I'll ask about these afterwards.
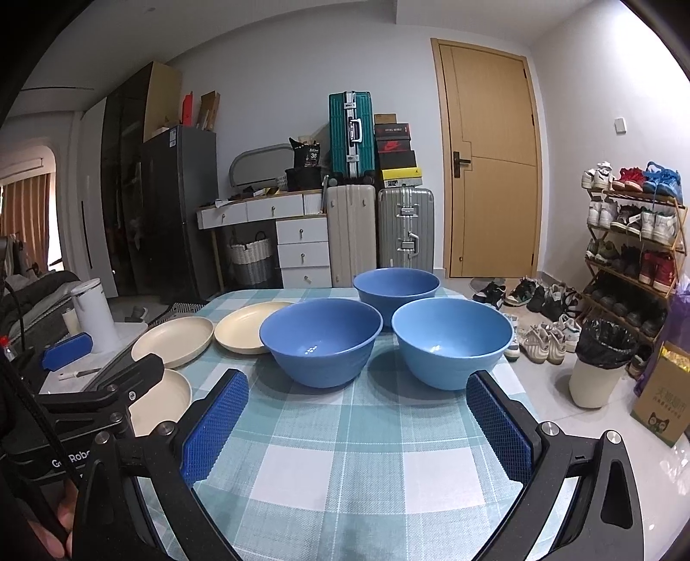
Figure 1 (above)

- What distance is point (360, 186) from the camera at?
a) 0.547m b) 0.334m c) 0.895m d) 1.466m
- d
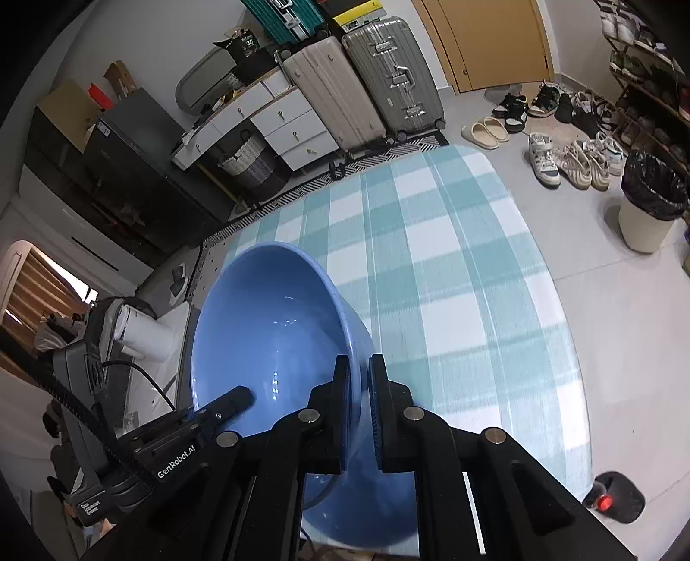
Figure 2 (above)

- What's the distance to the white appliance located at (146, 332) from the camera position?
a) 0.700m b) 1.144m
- a
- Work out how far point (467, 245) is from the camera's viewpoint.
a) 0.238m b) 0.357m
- b
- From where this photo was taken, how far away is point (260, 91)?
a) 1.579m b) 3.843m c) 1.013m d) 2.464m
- c
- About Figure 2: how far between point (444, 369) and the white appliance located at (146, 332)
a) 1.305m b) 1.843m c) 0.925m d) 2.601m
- c
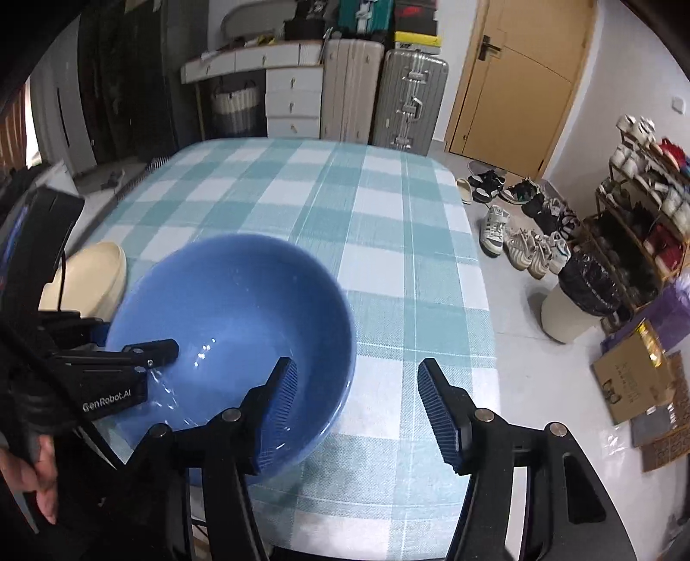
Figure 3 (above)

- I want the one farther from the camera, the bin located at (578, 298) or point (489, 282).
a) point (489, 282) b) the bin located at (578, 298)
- a
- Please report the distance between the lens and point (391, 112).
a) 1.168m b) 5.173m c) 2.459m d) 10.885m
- a
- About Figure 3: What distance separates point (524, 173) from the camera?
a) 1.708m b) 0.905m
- a
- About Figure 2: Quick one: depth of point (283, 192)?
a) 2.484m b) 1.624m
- b
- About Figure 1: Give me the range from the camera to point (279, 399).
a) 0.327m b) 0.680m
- a
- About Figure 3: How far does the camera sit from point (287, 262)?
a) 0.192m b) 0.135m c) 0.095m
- a
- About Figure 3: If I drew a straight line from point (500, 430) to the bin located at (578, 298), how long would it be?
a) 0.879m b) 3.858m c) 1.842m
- a
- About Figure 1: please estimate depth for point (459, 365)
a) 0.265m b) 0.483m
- a
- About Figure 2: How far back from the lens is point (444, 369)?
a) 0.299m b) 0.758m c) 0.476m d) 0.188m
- a
